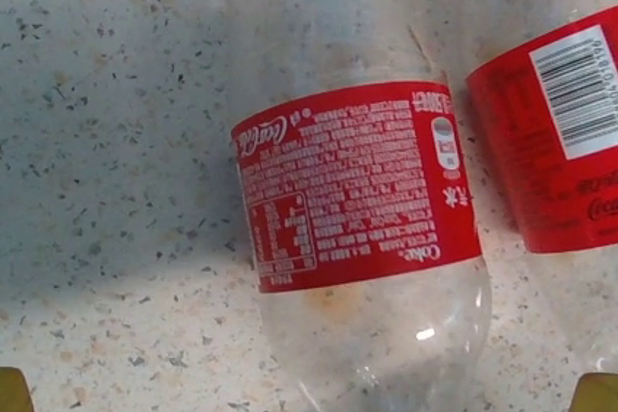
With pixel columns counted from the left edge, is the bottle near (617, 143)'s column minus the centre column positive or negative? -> positive
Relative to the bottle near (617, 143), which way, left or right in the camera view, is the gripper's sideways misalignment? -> left
